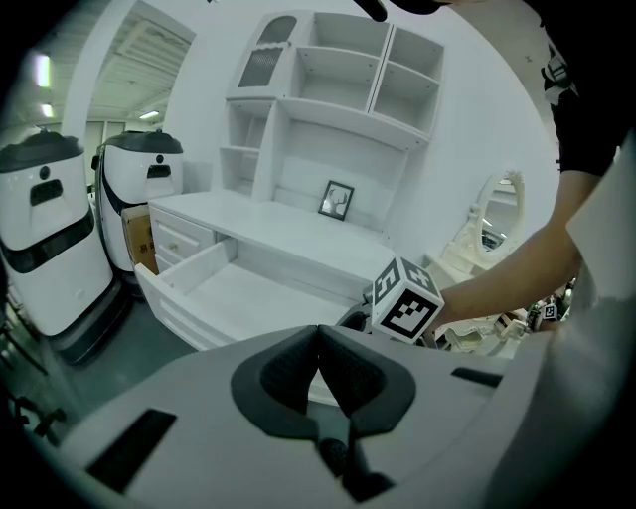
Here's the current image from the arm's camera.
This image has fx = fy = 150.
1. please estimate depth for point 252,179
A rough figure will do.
About 35 inches
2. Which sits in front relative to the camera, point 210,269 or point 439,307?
Point 439,307
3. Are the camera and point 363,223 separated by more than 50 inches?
Nope
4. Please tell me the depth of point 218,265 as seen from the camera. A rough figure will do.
About 15 inches
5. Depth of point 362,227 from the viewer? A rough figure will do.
About 35 inches
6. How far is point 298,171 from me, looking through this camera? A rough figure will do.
About 33 inches
